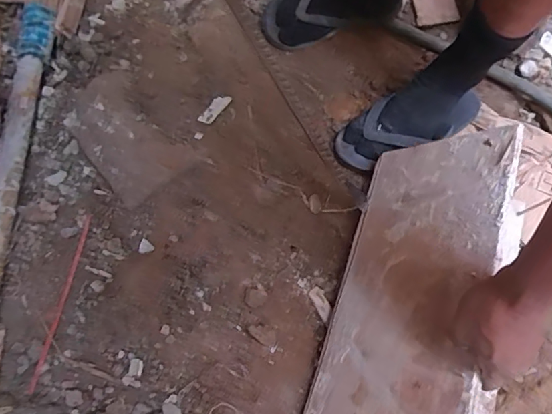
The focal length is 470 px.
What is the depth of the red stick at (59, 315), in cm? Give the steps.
Endpoints: (90, 214), (29, 395)
Real size ≈ 25.5 cm
Apparent size = √((90 − 29)² + (395 − 214)²) = 191 px
Depth = focal length × real size / apparent size = 470 × 25.5 / 191 = 62.7 cm
